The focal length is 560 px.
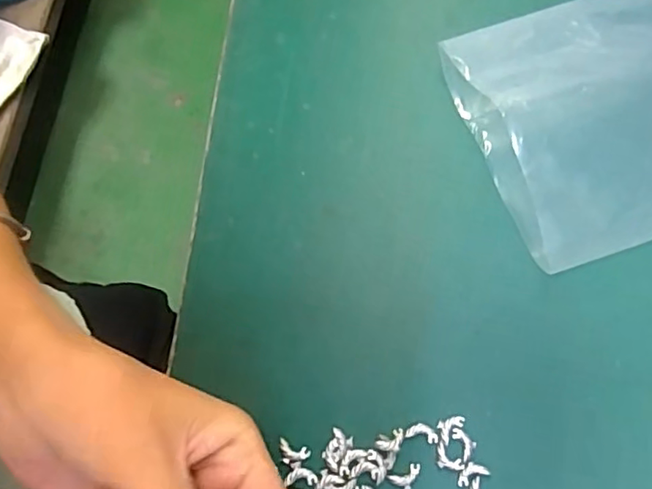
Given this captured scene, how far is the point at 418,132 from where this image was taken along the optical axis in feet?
0.987

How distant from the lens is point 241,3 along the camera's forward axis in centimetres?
34.2

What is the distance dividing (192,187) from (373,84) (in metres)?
0.870

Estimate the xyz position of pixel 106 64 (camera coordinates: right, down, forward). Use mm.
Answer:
(-457, -381, 1265)

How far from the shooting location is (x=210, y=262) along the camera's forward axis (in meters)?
0.289

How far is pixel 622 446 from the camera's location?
0.777ft

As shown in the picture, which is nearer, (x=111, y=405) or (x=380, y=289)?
(x=111, y=405)

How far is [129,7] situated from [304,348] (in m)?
1.231

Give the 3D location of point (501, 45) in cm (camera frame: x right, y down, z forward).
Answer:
(9.3, -10.4, 28.6)

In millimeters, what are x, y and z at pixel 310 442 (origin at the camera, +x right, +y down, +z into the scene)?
(-6, 88, 254)

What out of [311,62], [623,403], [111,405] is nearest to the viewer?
[111,405]

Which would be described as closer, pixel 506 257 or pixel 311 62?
pixel 506 257

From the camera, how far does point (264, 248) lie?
289 millimetres

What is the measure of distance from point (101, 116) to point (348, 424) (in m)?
1.144

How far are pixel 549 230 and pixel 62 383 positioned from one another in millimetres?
205

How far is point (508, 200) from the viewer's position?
0.278 meters

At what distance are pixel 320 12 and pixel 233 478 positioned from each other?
25.3 cm

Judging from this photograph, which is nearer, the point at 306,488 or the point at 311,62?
the point at 306,488

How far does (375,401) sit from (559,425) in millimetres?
83

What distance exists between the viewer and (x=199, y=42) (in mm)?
1236

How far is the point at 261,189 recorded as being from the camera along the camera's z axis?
29.9cm

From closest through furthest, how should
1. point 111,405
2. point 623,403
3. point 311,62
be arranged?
point 111,405
point 623,403
point 311,62

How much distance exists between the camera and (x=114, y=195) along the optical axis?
1161mm
